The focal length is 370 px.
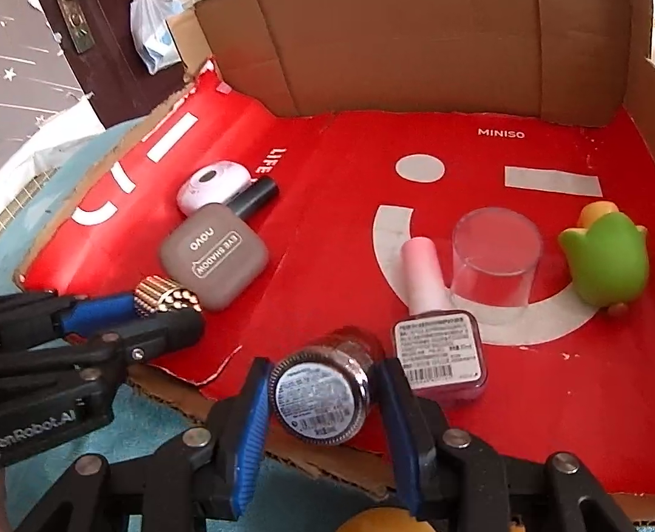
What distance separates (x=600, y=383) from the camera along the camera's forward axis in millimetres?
117

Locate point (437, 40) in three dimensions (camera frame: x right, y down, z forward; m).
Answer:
(0.080, -0.165, 0.227)

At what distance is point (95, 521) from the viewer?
0.153 feet

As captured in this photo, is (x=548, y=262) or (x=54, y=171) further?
(x=54, y=171)

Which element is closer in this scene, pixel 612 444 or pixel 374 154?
pixel 612 444

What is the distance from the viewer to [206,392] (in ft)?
0.494

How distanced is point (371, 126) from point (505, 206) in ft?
0.437

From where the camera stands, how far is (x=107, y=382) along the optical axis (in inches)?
3.92

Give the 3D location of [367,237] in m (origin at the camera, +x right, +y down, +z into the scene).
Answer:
(0.022, -0.016, 0.201)

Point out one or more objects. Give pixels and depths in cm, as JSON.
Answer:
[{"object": "pink nail polish bottle", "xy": [436, 338], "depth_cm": 13.1}, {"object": "round glitter bottle", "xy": [323, 387], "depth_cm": 9.8}]

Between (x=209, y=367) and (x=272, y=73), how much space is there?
25.8 centimetres

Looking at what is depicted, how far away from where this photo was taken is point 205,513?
0.060m

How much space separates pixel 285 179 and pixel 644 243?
22.5 centimetres

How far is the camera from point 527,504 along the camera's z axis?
0.059 meters

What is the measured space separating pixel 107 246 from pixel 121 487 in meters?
0.211

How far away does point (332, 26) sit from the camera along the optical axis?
24.7cm

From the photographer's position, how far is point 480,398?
0.132 meters

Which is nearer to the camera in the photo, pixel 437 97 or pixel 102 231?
pixel 102 231
